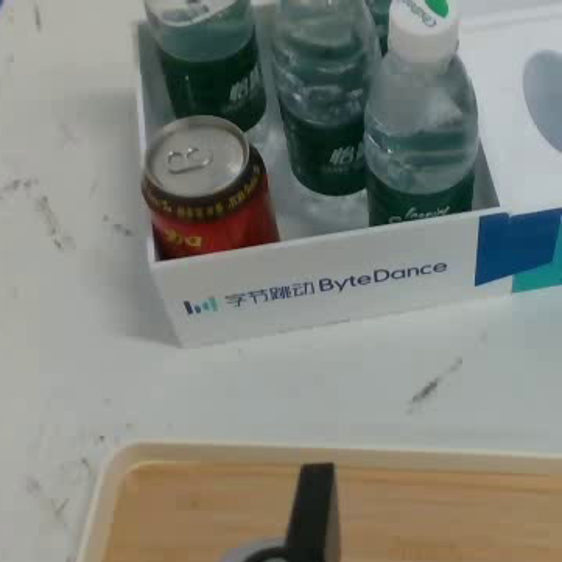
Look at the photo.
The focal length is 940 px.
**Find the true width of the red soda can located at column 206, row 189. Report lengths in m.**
0.062

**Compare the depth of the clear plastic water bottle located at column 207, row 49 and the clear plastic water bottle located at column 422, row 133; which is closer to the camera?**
clear plastic water bottle located at column 422, row 133

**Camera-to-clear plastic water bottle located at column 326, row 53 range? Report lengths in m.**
0.483

